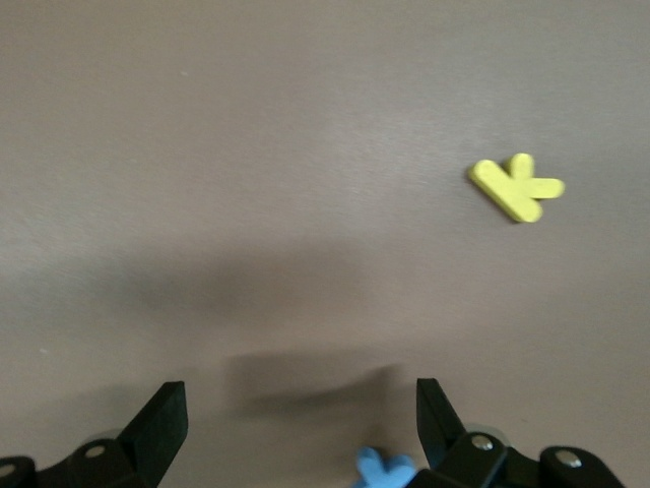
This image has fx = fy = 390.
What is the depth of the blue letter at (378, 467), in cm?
16.8
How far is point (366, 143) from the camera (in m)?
0.163
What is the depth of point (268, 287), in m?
0.165
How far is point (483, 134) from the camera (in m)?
0.165
